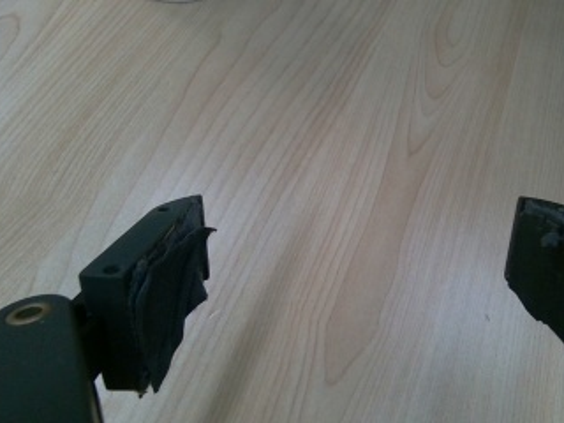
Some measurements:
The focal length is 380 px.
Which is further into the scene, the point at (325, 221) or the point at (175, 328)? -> the point at (325, 221)
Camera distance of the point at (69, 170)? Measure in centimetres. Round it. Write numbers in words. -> eighteen centimetres
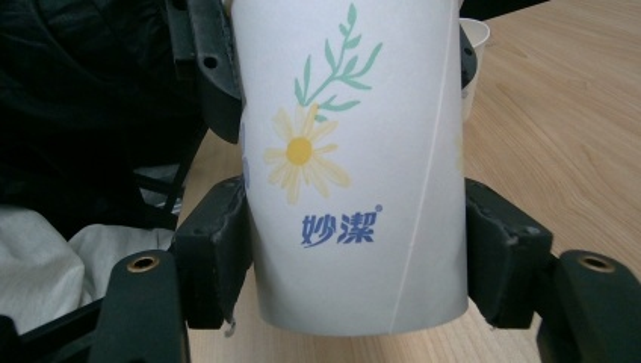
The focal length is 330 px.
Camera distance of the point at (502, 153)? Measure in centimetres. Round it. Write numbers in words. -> twenty-seven centimetres
